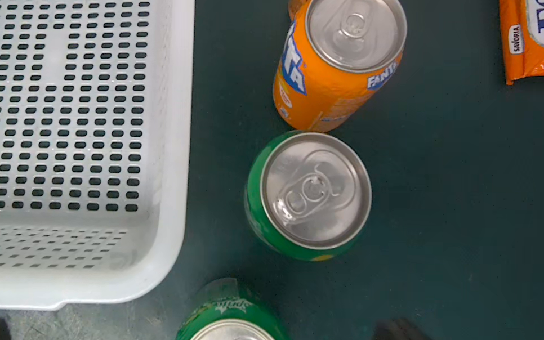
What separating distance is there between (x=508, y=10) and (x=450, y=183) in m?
0.152

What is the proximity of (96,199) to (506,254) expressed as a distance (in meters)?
0.322

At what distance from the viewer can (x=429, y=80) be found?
14.29 inches

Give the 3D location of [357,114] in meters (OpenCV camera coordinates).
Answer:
(0.069, -0.046, 0.348)

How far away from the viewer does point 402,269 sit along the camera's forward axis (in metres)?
0.333

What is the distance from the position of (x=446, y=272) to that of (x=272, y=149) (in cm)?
19.2

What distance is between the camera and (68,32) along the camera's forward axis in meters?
0.312

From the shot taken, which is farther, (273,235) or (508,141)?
(508,141)

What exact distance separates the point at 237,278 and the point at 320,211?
0.126m

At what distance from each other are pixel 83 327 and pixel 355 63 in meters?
0.265

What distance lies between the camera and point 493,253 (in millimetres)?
347

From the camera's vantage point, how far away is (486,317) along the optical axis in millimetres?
338

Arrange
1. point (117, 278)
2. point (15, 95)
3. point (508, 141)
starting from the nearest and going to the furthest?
point (117, 278), point (15, 95), point (508, 141)

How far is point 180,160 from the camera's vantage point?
0.210 meters

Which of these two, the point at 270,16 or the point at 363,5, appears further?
the point at 270,16

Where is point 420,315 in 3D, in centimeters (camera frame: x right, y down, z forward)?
(10.4, 9.9, 33.0)

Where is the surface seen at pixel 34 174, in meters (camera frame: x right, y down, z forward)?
(-0.201, 0.006, 0.288)

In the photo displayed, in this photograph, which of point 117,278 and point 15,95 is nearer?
point 117,278

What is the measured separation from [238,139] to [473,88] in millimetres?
203

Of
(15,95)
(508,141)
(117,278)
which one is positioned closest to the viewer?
(117,278)

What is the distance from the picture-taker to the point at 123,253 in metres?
0.226

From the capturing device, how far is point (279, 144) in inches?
8.30

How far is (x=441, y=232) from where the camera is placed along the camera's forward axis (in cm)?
34.3
